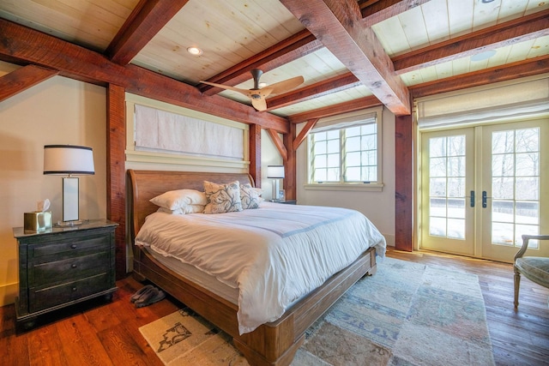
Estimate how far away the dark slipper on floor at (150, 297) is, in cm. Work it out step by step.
Edge pixels: (134, 305), (164, 292)
Real size: about 31.0 cm
Size in pixels = sqrt((164 - 134)^2 + (305 - 292)^2) = 33 px
Focal length: about 240 px
Depth = focal length * real size / size in pixels = 240 * 31.0 / 33 = 225.5 cm
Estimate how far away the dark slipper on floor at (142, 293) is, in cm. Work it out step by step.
Edge pixels: (131, 301), (153, 286)
Real size: about 26.0 cm
Size in pixels = sqrt((153 - 131)^2 + (301 - 286)^2) = 27 px
Depth = focal length * real size / size in pixels = 240 * 26.0 / 27 = 231.1 cm
